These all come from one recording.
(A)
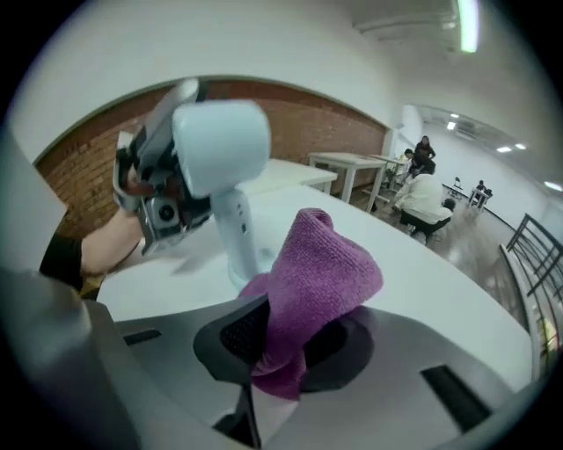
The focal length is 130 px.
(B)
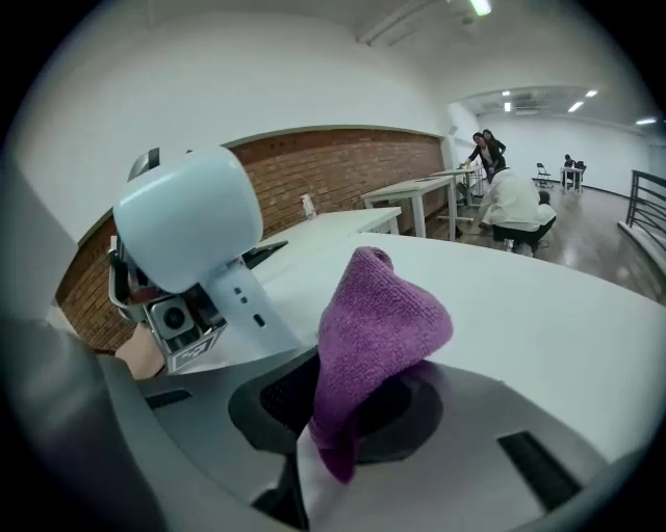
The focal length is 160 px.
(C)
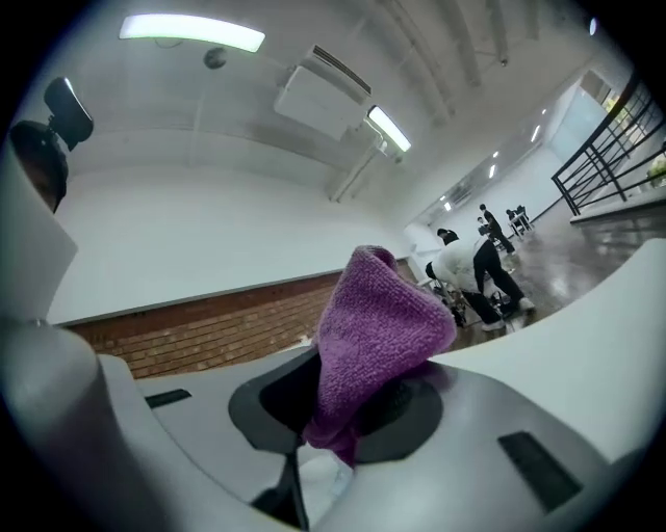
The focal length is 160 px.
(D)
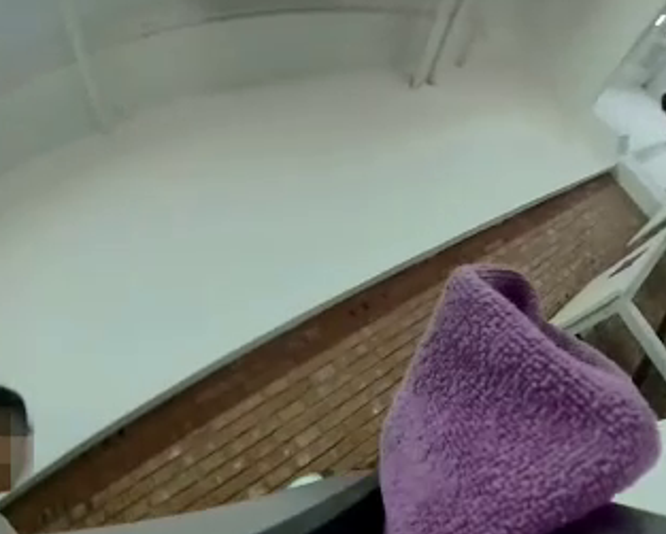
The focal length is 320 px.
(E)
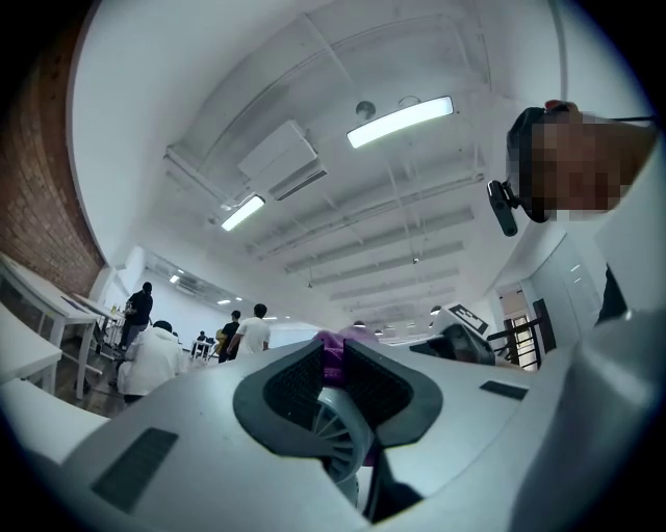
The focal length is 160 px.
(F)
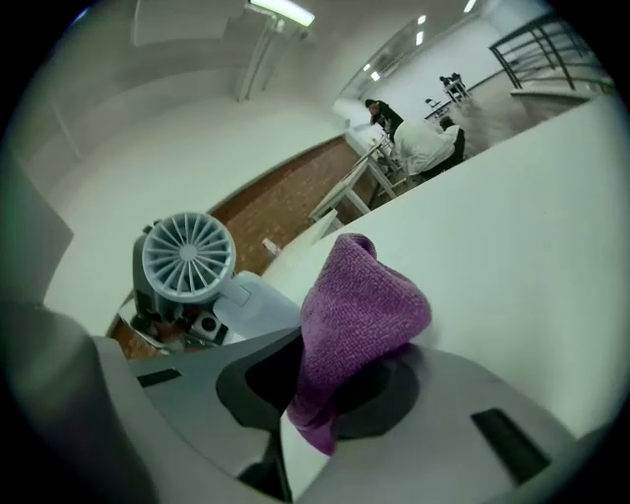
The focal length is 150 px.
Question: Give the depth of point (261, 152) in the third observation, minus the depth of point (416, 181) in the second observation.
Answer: 28.3 centimetres

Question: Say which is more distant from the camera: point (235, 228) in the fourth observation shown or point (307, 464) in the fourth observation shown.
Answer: point (235, 228) in the fourth observation shown

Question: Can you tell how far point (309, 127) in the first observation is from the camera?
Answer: 128.1 centimetres

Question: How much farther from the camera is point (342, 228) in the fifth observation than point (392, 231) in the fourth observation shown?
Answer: 158.1 centimetres

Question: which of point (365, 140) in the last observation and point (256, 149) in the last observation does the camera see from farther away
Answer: point (365, 140) in the last observation

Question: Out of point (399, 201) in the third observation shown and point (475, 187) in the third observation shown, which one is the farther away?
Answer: point (475, 187) in the third observation shown

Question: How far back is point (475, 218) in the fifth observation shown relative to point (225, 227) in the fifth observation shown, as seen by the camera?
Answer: 40.3 centimetres

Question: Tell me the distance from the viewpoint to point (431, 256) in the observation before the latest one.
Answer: 381.0 centimetres

